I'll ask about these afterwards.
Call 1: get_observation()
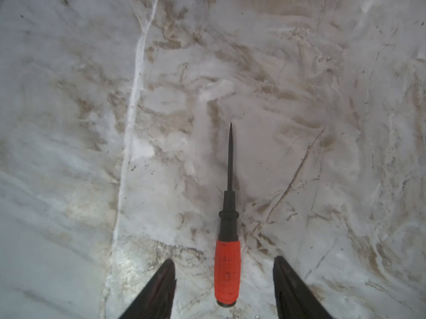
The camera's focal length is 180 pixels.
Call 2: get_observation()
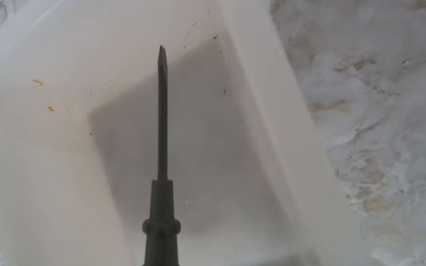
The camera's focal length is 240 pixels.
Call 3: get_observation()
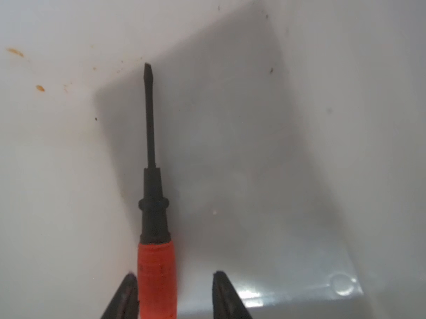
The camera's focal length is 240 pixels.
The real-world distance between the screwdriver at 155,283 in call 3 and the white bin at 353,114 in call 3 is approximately one hundred three millimetres.
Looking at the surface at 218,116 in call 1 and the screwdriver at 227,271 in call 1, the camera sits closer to the screwdriver at 227,271 in call 1.
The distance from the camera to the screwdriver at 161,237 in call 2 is seventy-nine millimetres.
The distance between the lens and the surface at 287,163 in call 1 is one hundred forty-seven millimetres.
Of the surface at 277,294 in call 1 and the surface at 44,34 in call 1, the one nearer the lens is the surface at 277,294 in call 1.
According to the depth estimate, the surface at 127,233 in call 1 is one hundred thirty-four millimetres from the camera.
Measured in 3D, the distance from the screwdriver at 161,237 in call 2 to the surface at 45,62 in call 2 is eighty-nine millimetres.
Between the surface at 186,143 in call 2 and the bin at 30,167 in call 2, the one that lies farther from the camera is the surface at 186,143 in call 2.
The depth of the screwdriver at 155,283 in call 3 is one hundred millimetres.
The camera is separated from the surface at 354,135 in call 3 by one hundred four millimetres.
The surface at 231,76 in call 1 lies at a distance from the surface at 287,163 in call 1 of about eighty-two millimetres.
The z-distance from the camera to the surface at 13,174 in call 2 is eighty-eight millimetres.
